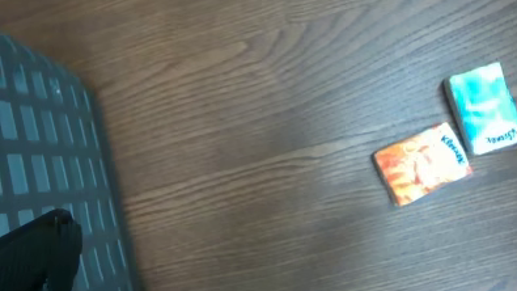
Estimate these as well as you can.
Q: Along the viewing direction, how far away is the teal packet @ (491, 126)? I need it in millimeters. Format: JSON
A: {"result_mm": 375}
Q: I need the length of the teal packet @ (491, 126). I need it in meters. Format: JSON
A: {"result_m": 0.072}
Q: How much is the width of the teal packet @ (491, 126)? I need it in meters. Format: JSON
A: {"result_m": 0.051}
